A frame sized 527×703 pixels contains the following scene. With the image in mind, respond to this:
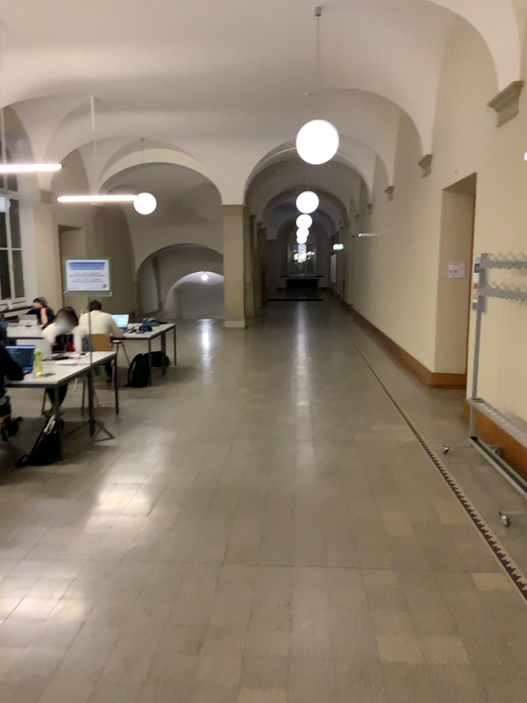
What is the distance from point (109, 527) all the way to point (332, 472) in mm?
1844

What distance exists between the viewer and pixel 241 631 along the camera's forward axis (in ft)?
9.04

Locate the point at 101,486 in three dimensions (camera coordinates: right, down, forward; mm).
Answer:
(-1243, 1099, 4496)

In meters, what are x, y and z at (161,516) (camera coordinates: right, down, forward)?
(-0.69, 1.18, 3.98)

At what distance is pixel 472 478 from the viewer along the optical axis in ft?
15.1

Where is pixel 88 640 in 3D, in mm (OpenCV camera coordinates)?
(-805, 1364, 2682)

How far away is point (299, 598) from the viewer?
9.92ft

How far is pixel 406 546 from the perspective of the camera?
11.7 feet

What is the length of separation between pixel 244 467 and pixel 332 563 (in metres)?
1.62

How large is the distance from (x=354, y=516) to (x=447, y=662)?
1489mm

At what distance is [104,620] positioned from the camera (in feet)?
9.26

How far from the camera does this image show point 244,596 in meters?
3.05

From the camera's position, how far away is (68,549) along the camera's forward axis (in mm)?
3531

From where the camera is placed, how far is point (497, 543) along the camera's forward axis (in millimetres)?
3584

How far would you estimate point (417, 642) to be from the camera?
2670mm
